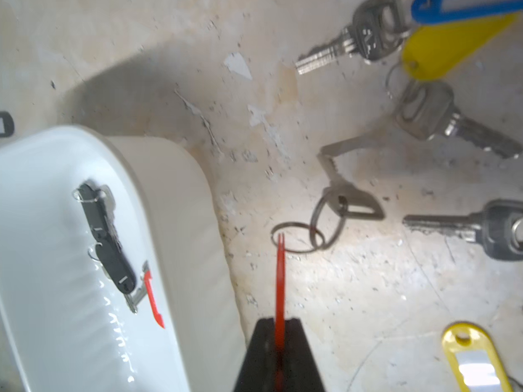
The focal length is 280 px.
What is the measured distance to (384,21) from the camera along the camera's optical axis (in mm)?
125

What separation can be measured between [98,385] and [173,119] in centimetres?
21.3

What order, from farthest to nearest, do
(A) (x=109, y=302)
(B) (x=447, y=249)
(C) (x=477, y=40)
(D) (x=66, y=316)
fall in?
(A) (x=109, y=302)
(D) (x=66, y=316)
(B) (x=447, y=249)
(C) (x=477, y=40)

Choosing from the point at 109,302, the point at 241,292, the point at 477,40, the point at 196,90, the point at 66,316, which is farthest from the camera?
the point at 109,302

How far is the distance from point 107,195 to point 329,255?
177 mm

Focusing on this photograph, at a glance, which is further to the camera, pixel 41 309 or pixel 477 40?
pixel 41 309

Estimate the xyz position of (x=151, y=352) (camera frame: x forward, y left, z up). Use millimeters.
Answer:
(255, 94, -125)

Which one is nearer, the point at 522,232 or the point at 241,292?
the point at 522,232

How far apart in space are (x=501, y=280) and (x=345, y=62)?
120 millimetres

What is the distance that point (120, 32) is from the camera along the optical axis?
0.19 metres

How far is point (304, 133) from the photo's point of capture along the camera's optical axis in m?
0.15

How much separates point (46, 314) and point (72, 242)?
0.05 meters

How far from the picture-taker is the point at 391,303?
0.508 feet

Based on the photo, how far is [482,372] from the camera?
0.14m

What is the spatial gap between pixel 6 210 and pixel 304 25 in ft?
0.71

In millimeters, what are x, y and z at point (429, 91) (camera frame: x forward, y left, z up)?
(124, -76, 45)

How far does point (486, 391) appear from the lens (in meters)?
0.14

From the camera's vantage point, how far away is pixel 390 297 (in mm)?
155

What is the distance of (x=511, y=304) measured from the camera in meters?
0.13

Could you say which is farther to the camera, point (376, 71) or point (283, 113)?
point (283, 113)

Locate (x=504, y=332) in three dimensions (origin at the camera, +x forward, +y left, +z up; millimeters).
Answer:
(136, -115, -60)

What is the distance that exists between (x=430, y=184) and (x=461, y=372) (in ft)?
0.29

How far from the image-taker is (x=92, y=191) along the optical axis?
22.7 cm
